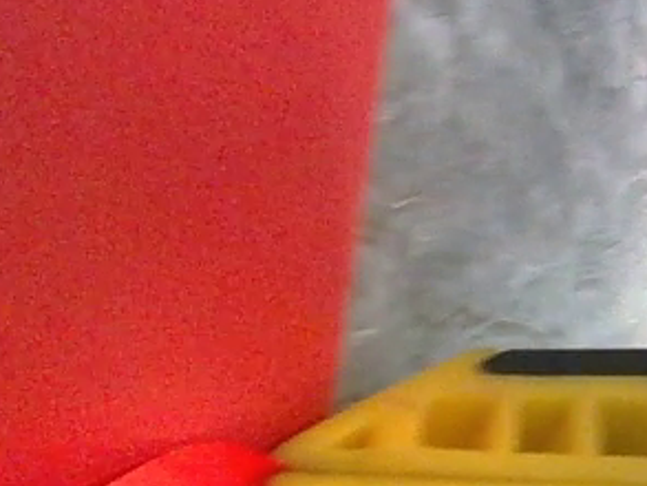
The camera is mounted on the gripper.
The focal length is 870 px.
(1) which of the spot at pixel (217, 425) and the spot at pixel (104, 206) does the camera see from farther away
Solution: the spot at pixel (217, 425)
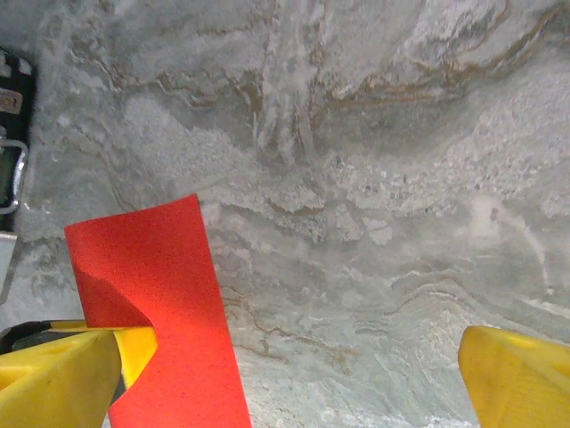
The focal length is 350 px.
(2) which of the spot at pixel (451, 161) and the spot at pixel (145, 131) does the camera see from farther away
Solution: the spot at pixel (145, 131)
